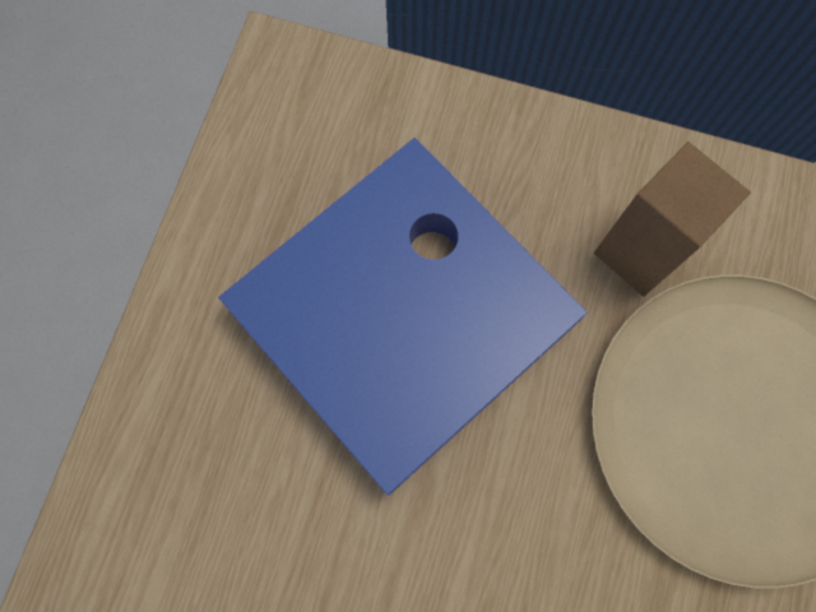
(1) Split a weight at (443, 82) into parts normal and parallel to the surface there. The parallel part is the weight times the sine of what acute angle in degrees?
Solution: 0
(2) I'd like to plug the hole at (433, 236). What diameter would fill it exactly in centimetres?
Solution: 3
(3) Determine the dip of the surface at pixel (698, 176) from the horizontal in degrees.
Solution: 0
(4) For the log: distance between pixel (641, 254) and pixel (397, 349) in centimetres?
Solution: 16
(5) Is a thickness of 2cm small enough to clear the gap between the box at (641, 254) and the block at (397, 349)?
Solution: yes
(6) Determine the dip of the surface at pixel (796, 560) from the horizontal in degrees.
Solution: 24
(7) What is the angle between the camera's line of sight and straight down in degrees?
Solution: 15
